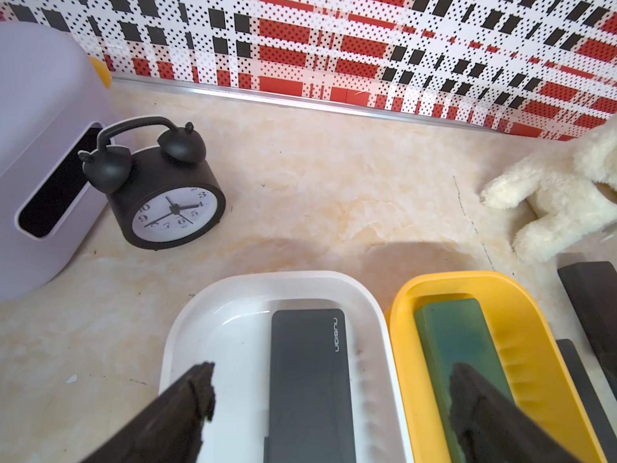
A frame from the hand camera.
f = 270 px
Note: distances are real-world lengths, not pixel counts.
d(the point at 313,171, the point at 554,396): 33.1 cm
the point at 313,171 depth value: 35.7 cm
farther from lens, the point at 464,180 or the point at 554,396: the point at 464,180
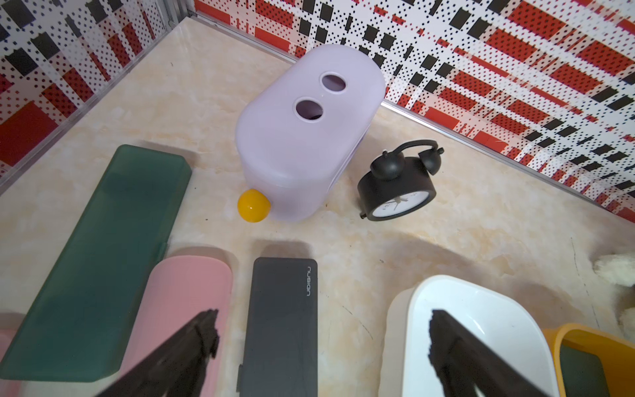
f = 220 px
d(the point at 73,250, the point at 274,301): 18.4 cm
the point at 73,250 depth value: 19.9 cm
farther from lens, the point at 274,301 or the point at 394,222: the point at 394,222
